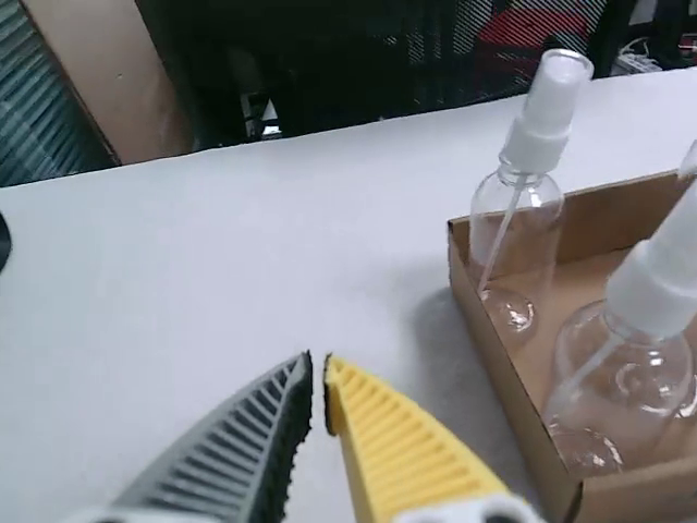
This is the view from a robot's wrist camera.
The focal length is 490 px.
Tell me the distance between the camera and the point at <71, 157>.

~100.4 cm

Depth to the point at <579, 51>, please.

~60.6 cm

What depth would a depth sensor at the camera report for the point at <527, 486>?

~22.4 cm

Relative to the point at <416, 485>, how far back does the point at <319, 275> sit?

~24.5 cm

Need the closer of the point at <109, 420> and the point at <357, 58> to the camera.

the point at <109, 420>

